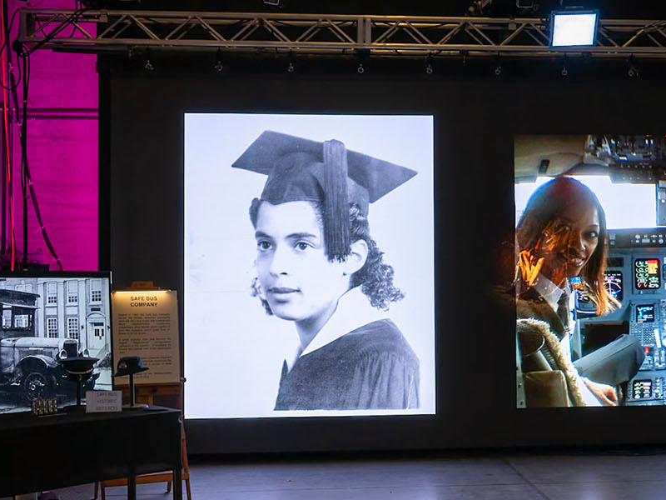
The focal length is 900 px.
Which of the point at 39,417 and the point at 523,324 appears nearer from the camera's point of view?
the point at 39,417

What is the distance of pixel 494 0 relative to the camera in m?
6.41

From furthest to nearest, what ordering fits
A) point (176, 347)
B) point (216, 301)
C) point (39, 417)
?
point (216, 301) → point (176, 347) → point (39, 417)

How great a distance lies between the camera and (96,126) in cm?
860

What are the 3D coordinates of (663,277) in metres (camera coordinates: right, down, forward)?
(2.58, 0.22, 6.81)

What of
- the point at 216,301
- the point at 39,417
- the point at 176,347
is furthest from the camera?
the point at 216,301

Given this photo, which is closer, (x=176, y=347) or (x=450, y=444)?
(x=176, y=347)

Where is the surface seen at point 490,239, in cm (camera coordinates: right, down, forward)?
(123, -8, 690)

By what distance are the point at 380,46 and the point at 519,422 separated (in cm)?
305

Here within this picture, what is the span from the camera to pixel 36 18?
653cm

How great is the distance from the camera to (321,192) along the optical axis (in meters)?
6.85

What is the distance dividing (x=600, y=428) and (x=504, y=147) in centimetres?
234

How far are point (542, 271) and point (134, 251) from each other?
3111 mm

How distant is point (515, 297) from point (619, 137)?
5.07 ft

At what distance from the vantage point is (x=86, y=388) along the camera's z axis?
4808 millimetres

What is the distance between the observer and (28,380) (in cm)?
456

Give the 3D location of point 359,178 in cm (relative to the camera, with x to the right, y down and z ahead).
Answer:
(20, -54, 687)

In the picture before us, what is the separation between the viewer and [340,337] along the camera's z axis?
22.3 feet

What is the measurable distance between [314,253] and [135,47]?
6.50ft

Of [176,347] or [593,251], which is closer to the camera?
[176,347]

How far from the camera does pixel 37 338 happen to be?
4.68m

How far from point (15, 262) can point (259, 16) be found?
2869mm

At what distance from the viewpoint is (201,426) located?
22.5 ft
